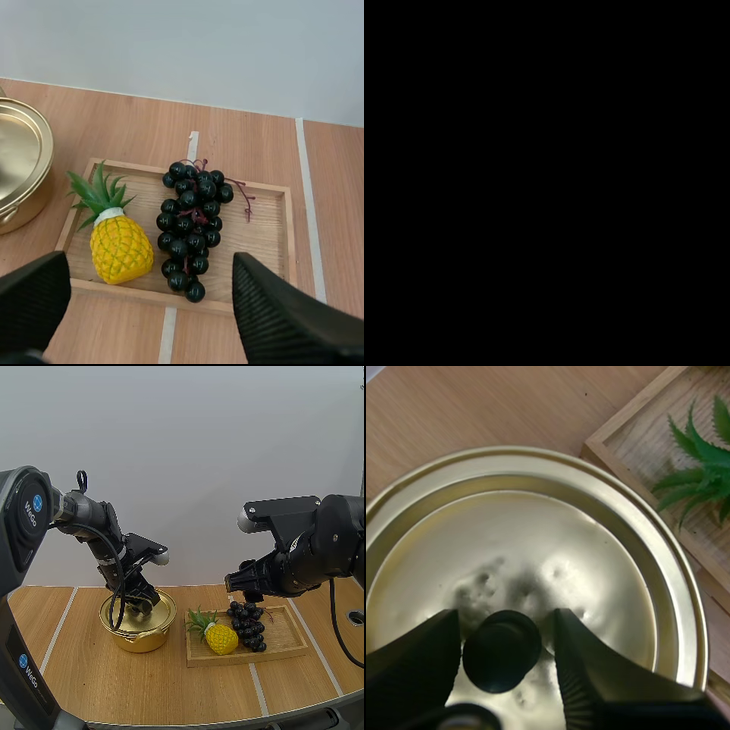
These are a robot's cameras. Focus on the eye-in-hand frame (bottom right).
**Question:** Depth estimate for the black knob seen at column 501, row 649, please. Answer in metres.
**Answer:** 0.109m

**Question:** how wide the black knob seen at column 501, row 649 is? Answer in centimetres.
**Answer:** 3.4cm

